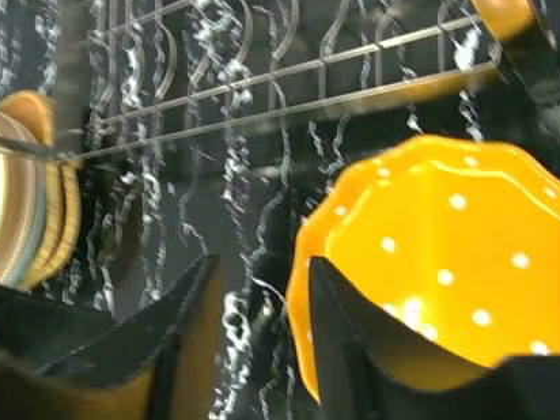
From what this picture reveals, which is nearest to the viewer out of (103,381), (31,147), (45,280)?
(103,381)

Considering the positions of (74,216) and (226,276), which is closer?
(226,276)

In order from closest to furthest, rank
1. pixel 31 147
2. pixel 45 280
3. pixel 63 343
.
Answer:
pixel 63 343 → pixel 31 147 → pixel 45 280

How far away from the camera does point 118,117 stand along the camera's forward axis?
522 millimetres

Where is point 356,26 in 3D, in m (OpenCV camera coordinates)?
(0.054, -0.130, 0.374)

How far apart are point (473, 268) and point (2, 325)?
29.5 centimetres

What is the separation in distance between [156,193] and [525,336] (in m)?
0.320

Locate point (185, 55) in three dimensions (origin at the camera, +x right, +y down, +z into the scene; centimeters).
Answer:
(-8.5, -14.0, 47.4)

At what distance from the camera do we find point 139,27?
517 mm

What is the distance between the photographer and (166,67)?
19.20 inches

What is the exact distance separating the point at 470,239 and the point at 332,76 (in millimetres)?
154

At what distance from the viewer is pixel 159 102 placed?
0.488 meters

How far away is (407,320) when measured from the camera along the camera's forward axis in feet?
1.062

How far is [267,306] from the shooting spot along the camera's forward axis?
1.304ft

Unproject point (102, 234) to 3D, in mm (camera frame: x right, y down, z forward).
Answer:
(-174, 24, 518)

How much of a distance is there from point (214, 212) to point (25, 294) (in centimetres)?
15.4

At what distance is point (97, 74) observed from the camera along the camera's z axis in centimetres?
55.2

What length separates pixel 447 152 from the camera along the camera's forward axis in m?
0.310

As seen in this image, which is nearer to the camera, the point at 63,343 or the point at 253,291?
the point at 63,343

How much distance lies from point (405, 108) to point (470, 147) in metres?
0.063

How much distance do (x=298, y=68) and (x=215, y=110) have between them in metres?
0.086

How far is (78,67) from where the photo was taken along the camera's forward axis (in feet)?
1.835

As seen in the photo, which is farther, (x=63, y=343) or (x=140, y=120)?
(x=140, y=120)
